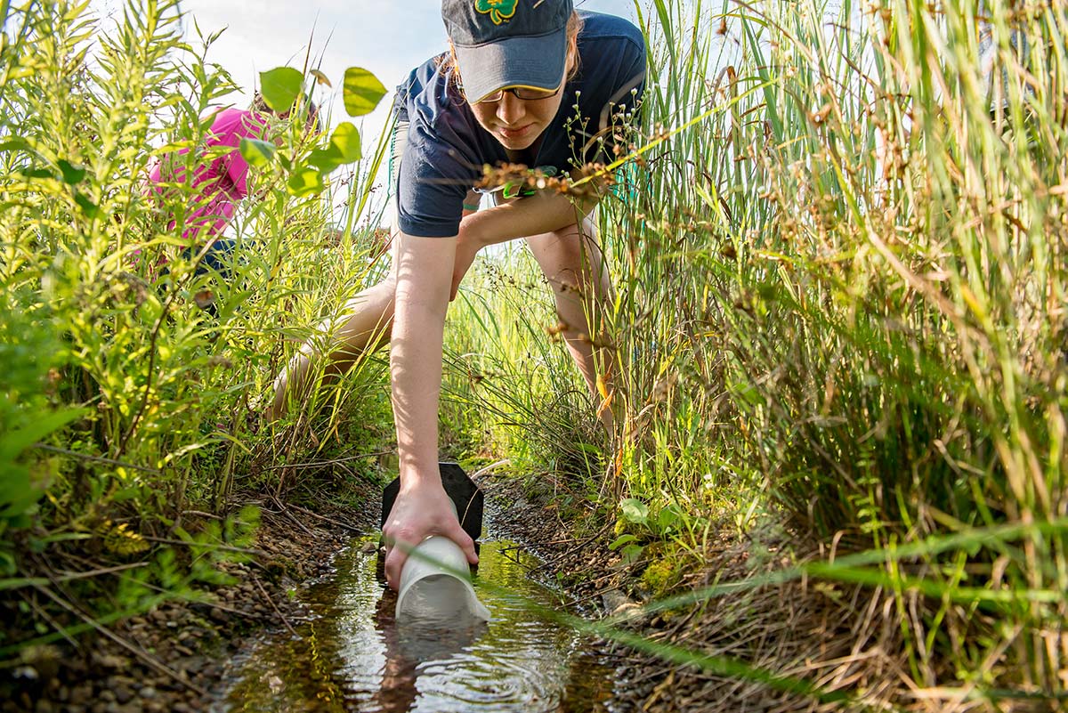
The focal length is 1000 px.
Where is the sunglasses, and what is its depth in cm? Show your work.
Position in the image: (520, 94)
Edge pixels: (475, 101), (562, 87)
Apparent span = sqrt((562 - 475)**2 + (101 - 87)**2) = 88 px
Actual span ~ 12.8 cm
Depth = focal length * actual span / apparent span = 1000 * 12.8 / 88 = 145.5 cm
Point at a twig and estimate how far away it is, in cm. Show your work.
Position in the image: (122, 643)
Edge pixels: (34, 585), (207, 696)
Apparent span = sqrt((207 - 34)**2 + (696 - 585)**2) = 206 px
Actual span ~ 20.0 cm
Depth = focal length * actual span / apparent span = 1000 * 20.0 / 206 = 97.1 cm
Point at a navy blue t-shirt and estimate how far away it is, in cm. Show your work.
Position in the image: (473, 148)
Edge pixels: (394, 186), (644, 58)
Apparent span = sqrt((644 - 394)**2 + (186 - 58)**2) = 281 px
Actual span ~ 45.8 cm
Depth = focal length * actual span / apparent span = 1000 * 45.8 / 281 = 163.0 cm
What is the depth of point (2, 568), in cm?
89.4
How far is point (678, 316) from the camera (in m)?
1.417
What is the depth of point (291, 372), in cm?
163.9
